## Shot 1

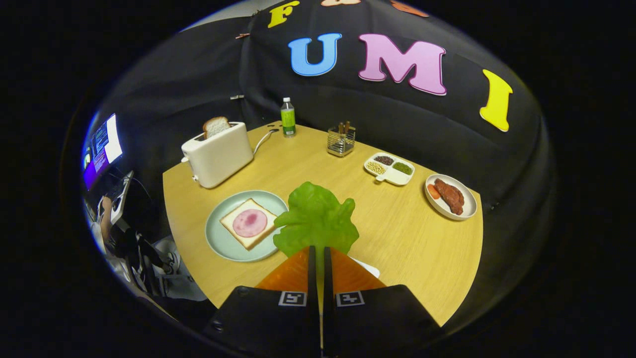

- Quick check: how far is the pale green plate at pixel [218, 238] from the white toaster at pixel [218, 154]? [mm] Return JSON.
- {"estimate_mm": 283}
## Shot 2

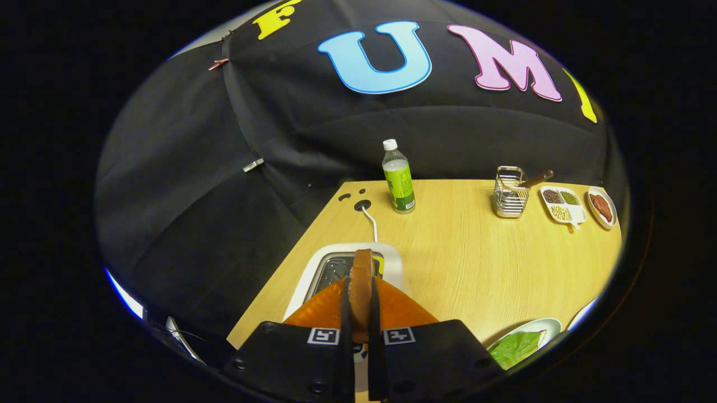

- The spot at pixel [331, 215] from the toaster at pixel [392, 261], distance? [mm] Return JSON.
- {"estimate_mm": 432}
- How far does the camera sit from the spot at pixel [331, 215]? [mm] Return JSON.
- {"estimate_mm": 593}
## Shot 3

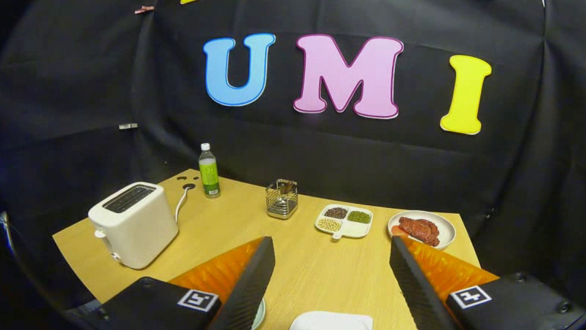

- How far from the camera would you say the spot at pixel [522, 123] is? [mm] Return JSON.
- {"estimate_mm": 538}
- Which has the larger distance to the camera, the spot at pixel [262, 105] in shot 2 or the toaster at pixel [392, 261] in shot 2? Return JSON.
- {"estimate": "spot at pixel [262, 105] in shot 2"}
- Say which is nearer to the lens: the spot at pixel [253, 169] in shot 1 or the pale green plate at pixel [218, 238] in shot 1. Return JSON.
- {"estimate": "pale green plate at pixel [218, 238] in shot 1"}
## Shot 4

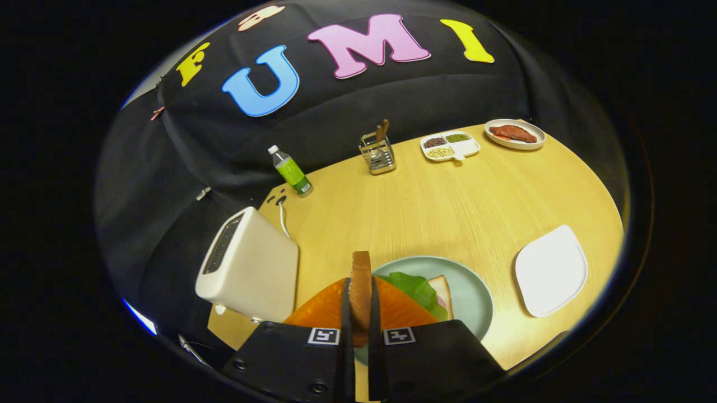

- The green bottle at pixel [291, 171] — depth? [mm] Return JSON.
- {"estimate_mm": 545}
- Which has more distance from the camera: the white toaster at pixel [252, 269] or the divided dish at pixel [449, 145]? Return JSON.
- {"estimate": "divided dish"}
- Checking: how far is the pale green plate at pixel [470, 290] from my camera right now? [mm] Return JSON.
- {"estimate_mm": 192}
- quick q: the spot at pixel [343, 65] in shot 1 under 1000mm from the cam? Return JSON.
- {"estimate": true}
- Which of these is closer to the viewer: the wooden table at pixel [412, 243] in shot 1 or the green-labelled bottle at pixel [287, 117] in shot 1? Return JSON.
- {"estimate": "wooden table"}
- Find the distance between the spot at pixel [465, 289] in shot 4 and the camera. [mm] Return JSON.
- {"estimate_mm": 199}
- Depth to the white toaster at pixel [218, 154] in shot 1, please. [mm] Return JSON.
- {"estimate_mm": 408}
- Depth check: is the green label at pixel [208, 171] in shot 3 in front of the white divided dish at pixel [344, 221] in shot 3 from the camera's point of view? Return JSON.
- {"estimate": false}
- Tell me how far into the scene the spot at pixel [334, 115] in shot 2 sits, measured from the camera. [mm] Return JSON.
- {"estimate_mm": 545}
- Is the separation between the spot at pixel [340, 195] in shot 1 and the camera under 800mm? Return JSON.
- {"estimate": true}
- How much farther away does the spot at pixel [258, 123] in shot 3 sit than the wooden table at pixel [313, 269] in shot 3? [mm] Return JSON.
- {"estimate_mm": 381}
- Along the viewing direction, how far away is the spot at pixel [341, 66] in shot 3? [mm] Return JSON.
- {"estimate_mm": 698}
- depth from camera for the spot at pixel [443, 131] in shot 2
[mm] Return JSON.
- {"estimate_mm": 475}
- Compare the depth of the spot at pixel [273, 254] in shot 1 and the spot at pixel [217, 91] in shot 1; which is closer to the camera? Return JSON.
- {"estimate": "spot at pixel [273, 254] in shot 1"}
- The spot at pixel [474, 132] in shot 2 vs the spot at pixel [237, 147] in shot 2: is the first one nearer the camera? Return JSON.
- {"estimate": true}
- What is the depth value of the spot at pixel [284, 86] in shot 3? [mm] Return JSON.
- {"estimate_mm": 794}
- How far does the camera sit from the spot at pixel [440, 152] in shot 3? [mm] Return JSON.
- {"estimate_mm": 693}
